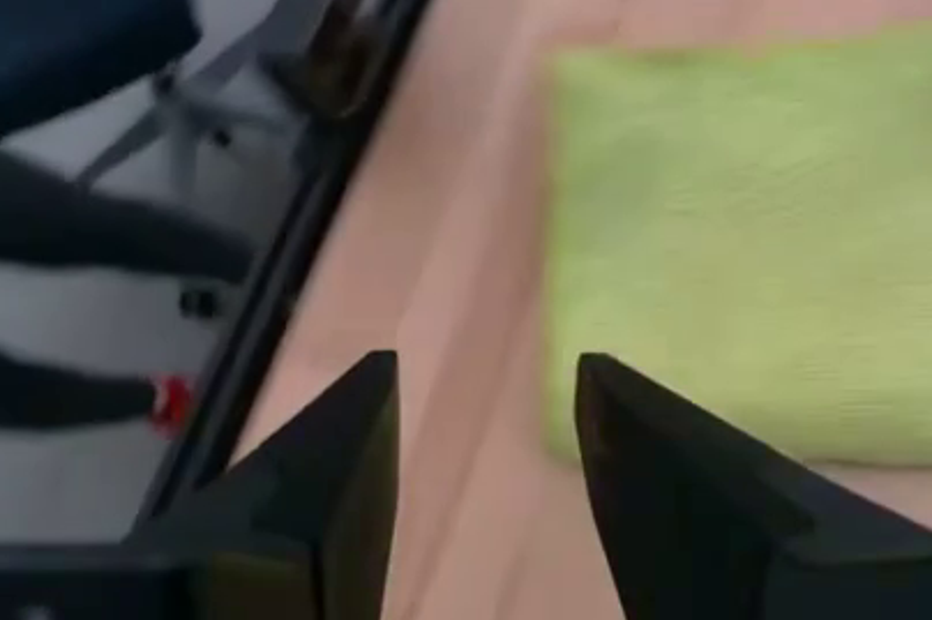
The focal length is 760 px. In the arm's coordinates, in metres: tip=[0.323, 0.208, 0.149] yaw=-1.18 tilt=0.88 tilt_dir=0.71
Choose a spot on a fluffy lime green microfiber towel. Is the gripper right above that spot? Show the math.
Fluffy lime green microfiber towel: at (861, 229)
Going straight down, the gripper lands at: (630, 531)
Gap right in the picture ≈ 0.087 m
Gap up in the picture ≈ 0.092 m
Picture right, in the arm's axes = (cos(yaw), sin(yaw)) = (cos(-1.18), sin(-1.18)) = (0.381, -0.925)
Picture up, in the arm's axes = (-sin(yaw), cos(yaw)) = (0.925, 0.381)
Move = gap right * picture right + gap up * picture up = 0.087 * (0.381, -0.925) + 0.092 * (0.925, 0.381) = (0.118, -0.045) m
New position = tip + move = (0.323, 0.208) + (0.118, -0.045) = (0.441, 0.163) m
Distance to move = sqrt(0.118^2 + (-0.045)^2) = 0.126 m
Lined up (within 0.02 m)? 0.126 >= 0.02, so no
